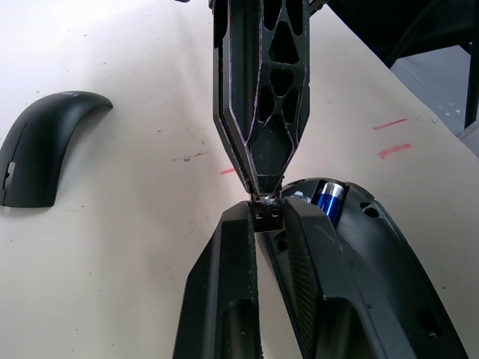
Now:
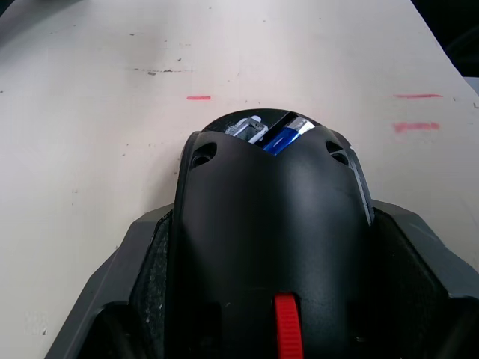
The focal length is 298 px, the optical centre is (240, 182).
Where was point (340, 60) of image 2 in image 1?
[324, 110]
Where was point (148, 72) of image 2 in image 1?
[184, 159]
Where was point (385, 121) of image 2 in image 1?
[371, 152]
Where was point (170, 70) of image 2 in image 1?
[199, 153]
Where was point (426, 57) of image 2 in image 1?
[387, 88]
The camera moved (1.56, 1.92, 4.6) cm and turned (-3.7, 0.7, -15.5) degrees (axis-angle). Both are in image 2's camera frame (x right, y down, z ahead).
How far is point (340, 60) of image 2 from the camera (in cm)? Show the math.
Match in image 1: (324, 110)
Lens distortion: small
With the camera's turn undone = (324, 110) rotated by (3.7, -0.7, 15.5) degrees = (340, 115)
Disparity in y = 115 - 60 = 55 px
Pixels from centre = 115 - 182 = -67 px
Depth = (focal length × move down - pixels from centre × move ahead) / disparity = (298 × 1.92 - (-67) × 4.6) / 55 = (572.16 - (-308.2)) / 55 = 880.36 / 55 = 16.0 cm
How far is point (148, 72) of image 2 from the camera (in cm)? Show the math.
Match in image 1: (184, 159)
Lens distortion: small
With the camera's turn undone = (184, 159) rotated by (3.7, -0.7, 15.5) degrees = (191, 125)
Disparity in y = 125 - 72 = 53 px
Pixels from centre = 125 - 182 = -57 px
Depth = (focal length × move down - pixels from centre × move ahead) / disparity = (298 × 1.92 - (-57) × 4.6) / 53 = (572.16 - (-262.2)) / 53 = 834.36 / 53 = 15.7 cm
